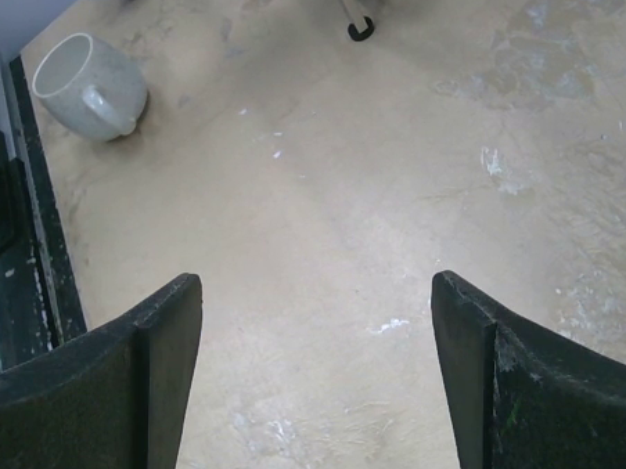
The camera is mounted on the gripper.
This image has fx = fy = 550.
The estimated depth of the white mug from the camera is 509 mm.
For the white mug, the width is 111 mm.
